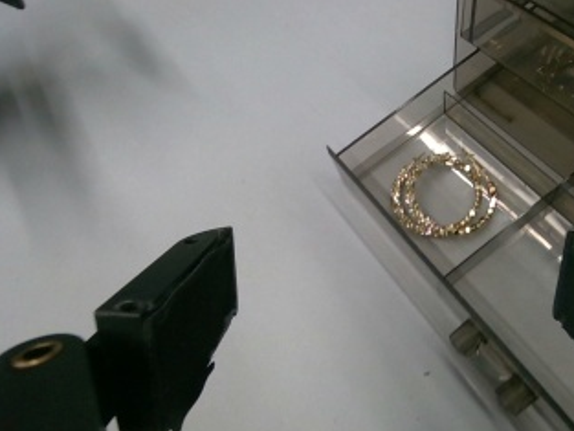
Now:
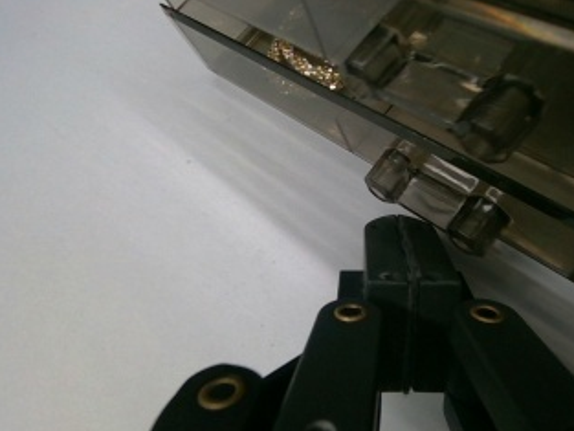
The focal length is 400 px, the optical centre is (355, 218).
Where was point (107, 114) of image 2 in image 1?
[356, 104]
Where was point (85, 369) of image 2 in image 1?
[352, 286]
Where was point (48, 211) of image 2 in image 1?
[310, 168]
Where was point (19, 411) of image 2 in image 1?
[301, 303]
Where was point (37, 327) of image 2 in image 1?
[309, 249]
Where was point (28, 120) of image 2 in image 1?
[284, 92]
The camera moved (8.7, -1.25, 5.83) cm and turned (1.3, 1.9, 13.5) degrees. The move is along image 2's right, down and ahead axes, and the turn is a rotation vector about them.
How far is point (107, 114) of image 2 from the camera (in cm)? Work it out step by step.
Same point in image 1: (356, 104)
Lens distortion: small
Corrected for the turn = (356, 104) rotated by (-1.3, -1.9, -13.5) degrees = (317, 118)
Disparity in x = 317 - 107 = 210 px
Pixels from centre = 317 - 355 = -38 px
Depth = (focal length * move right - pixels from centre * move ahead) / disparity = (400 * 8.7 - (-38) * 5.83) / 210 = (3480 - (-221.54)) / 210 = 3701.54 / 210 = 17.6 cm
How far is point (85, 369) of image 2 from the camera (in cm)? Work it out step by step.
Same point in image 1: (352, 286)
Lens distortion: small
Corrected for the turn = (352, 286) rotated by (-1.3, -1.9, -13.5) degrees = (356, 296)
Disparity in x = 356 - 85 = 271 px
Pixels from centre = 356 - 355 = 1 px
Depth = (focal length * move right - pixels from centre * move ahead) / disparity = (400 * 8.7 - 1 * 5.83) / 271 = (3480 - 5.83) / 271 = 3474.17 / 271 = 12.8 cm
